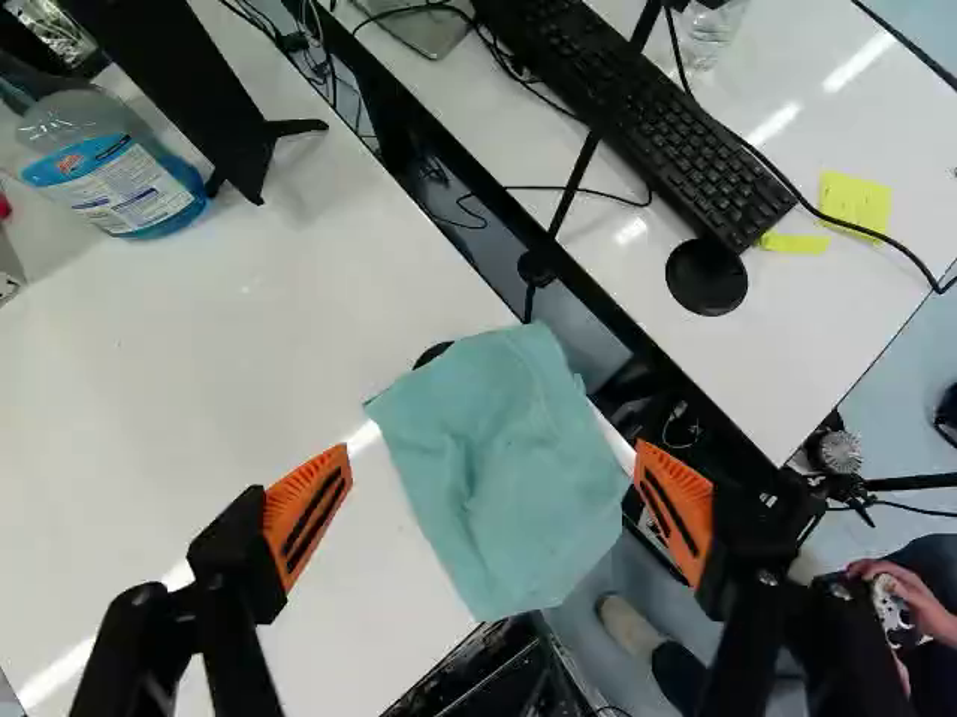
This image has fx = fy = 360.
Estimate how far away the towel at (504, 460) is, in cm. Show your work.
True span ≈ 24.7 cm
Edge pixels: (449, 347), (569, 594)
Apparent span = √((569 − 449)² + (594 − 347)²) = 275 px
Distance from the camera = focal length × true span ÷ apparent span = 360 × 24.7 ÷ 275 = 32.3 cm
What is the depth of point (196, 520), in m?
0.330
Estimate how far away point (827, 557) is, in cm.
108.2
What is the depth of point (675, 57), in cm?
43.3
